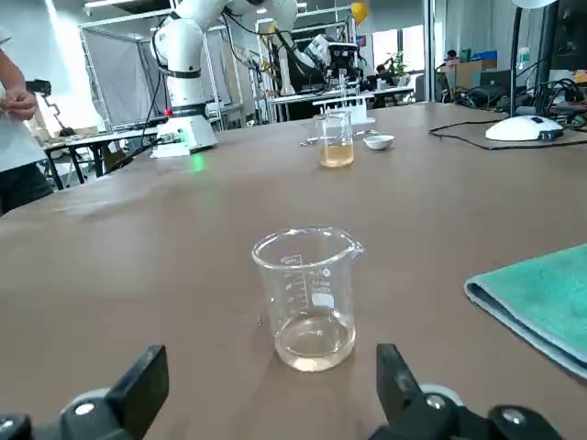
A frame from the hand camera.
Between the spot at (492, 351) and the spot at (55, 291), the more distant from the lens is the spot at (55, 291).
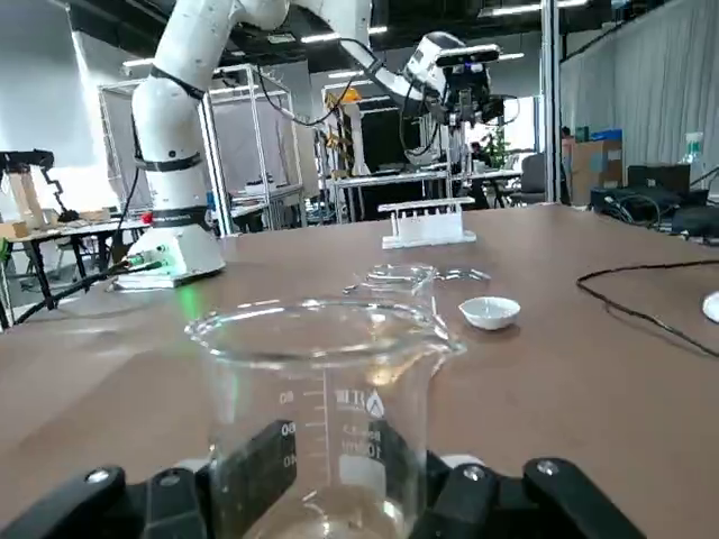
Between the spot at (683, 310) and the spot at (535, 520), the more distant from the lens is the spot at (683, 310).
